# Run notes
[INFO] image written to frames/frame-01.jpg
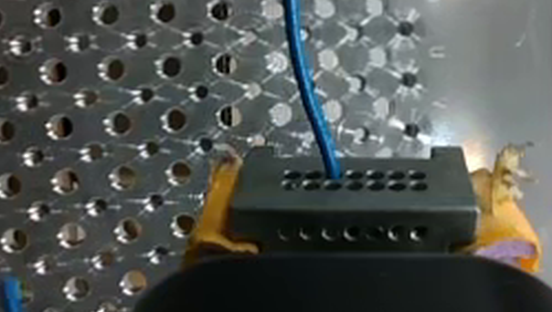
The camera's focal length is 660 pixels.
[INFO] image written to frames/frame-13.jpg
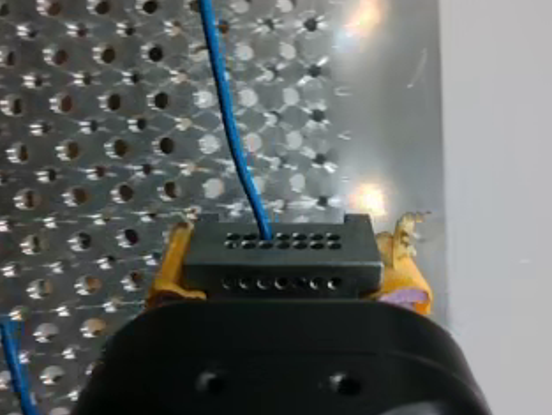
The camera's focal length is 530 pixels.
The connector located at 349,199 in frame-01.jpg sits 11.0 cm from the camera.
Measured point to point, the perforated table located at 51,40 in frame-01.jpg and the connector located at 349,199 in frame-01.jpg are 17.4 cm apart.
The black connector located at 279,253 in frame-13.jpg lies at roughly 11.3 cm from the camera.
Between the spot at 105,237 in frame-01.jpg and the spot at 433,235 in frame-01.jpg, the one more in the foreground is the spot at 433,235 in frame-01.jpg.
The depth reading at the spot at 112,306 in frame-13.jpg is 24.1 cm.
